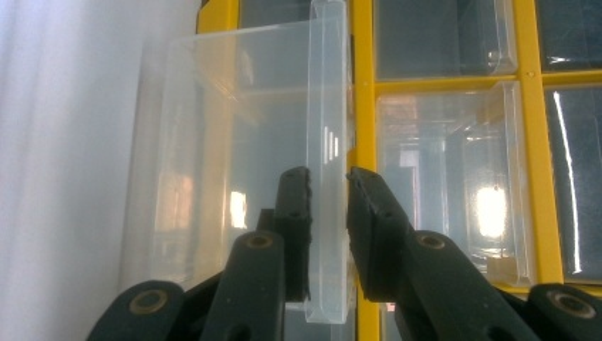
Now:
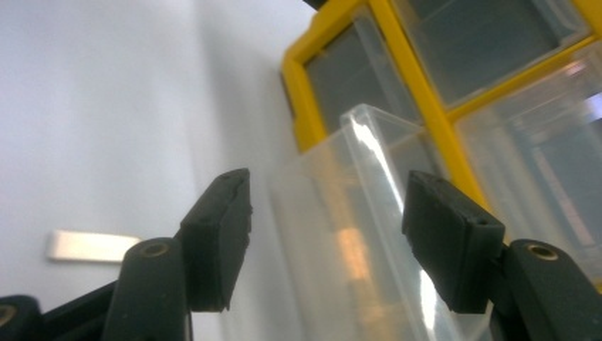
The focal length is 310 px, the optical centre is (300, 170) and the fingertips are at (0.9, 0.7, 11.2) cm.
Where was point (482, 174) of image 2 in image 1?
[383, 155]
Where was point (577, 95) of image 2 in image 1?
[483, 118]
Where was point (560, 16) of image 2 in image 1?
[504, 44]
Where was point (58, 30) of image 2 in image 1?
out of view
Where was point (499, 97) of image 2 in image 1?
[425, 91]
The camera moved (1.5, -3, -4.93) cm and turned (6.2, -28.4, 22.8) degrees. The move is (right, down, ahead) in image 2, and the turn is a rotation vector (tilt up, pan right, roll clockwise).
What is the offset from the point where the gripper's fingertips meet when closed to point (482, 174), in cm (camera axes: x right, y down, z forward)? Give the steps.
In image 1: (383, 155)
Lens distortion: small
With the camera's turn undone = (383, 155) rotated by (-6.2, 28.4, -22.8) degrees = (575, 111)
Disparity in x = 575 - 482 = 93 px
Pixels from centre = 575 - 300 = 275 px
Depth = (focal length * move right - pixels from centre * move ahead) / disparity = (310 * 1.5 - 275 * (-4.93)) / 93 = (465 - (-1355.75)) / 93 = 1820.75 / 93 = 19.6 cm
Right of the camera = (x - centre x) * depth / focal length = (482 - 300) * 19.6 / 310 = 11.5 cm
Down from the camera = (y - centre y) * depth / focal length = (174 - 170) * 19.6 / 310 = 0.3 cm
From the fingertips = (right, down, depth) - fingertips = (11.5, 0.3, 19.6) - (0.9, 0.7, 11.2) = (10.6, -0.4, 8.4) cm
Is that point where the fingertips would close? no
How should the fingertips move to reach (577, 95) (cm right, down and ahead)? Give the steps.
In image 1: (483, 118)
Lens distortion: small
With the camera's turn undone = (483, 118) rotated by (-6.2, 28.4, -22.8) degrees = (731, -13)
Disparity in x = 731 - 577 = 154 px
Pixels from centre = 731 - 300 = 431 px
Depth = (focal length * move right - pixels from centre * move ahead) / disparity = (310 * 1.5 - 431 * (-4.93)) / 154 = (465 - (-2124.83)) / 154 = 2589.83 / 154 = 16.8 cm
Right of the camera ~ 15.2 cm
Down from the camera ~ -4.1 cm
From the fingertips = (right, down, depth) - fingertips = (15.2, -4.1, 16.8) - (0.9, 0.7, 11.2) = (14.3, -4.8, 5.6) cm
Is that point where the fingertips would close? no
